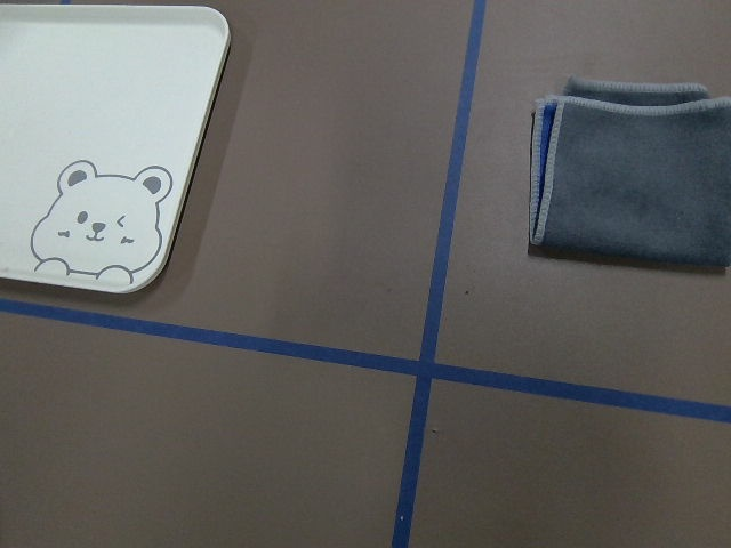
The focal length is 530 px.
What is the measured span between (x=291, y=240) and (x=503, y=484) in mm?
221

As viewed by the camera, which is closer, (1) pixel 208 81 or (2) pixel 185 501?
(2) pixel 185 501

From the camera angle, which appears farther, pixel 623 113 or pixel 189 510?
pixel 623 113

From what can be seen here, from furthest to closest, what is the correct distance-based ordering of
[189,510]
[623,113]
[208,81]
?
[208,81] > [623,113] > [189,510]

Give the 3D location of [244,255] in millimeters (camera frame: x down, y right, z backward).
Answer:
(-13, -92, -399)

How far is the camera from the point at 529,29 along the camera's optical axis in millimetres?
424

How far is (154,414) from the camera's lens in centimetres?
37.1

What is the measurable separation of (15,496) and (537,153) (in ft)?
1.456

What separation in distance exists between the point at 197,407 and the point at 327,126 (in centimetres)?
23.5

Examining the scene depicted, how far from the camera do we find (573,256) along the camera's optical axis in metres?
0.362

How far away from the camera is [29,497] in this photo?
14.40 inches

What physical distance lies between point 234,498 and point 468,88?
13.55 inches

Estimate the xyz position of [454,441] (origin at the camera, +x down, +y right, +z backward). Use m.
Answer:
(0.108, 0.055, -0.337)

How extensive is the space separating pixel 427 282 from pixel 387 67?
0.614ft

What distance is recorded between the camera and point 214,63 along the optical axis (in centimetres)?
46.0

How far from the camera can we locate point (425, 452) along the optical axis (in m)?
0.337

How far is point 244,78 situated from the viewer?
1.481ft

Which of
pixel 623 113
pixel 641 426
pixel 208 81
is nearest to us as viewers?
pixel 641 426

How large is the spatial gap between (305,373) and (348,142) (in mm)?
183

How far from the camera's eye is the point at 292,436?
35.2cm

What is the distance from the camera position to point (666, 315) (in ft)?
1.119

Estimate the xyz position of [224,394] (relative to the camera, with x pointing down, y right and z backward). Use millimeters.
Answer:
(85, -99, -368)

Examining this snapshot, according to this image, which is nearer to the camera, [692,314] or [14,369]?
[692,314]
